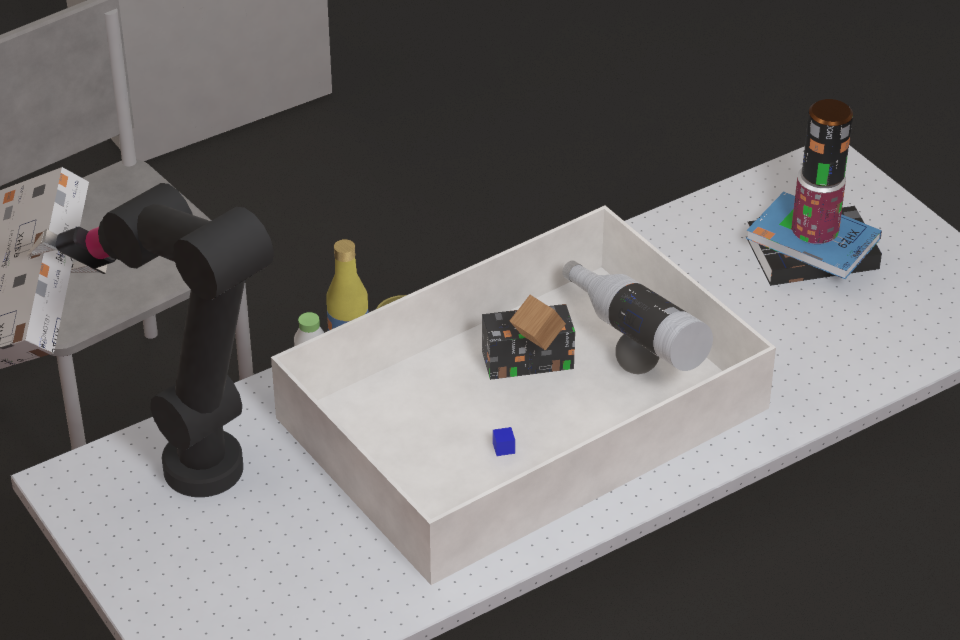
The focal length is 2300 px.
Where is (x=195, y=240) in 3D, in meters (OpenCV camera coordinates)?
(-0.355, -0.099, 2.865)

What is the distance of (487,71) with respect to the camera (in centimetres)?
561.3

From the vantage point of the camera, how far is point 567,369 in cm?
341.9

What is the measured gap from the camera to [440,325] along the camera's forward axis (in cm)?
344.3

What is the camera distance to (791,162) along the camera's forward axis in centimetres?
380.7

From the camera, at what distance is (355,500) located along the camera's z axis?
10.536 ft

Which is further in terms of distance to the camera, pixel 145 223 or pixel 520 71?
pixel 520 71

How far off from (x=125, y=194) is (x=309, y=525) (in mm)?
1495

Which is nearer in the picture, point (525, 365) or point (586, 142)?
point (525, 365)

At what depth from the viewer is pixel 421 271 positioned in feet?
16.546

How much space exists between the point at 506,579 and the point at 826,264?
2.593 ft

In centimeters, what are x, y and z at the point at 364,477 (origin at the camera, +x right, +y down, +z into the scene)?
(-15.8, 21.6, 315.0)

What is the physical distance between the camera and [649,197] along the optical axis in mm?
5240

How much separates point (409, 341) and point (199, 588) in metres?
0.537

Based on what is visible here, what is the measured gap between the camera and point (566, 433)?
3318mm

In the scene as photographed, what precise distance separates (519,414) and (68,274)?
2.242 feet

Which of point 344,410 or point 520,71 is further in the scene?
point 520,71
